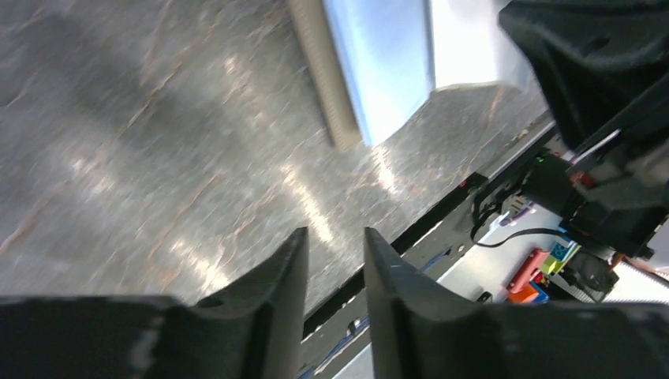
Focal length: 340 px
distance from camera to point 528,90: 338 mm
distance from camera to point 149,227: 171 mm
distance from camera to point 556,121: 163 mm
distance from camera to point 472,122: 307 mm
distance from camera to point 169,244: 183 mm
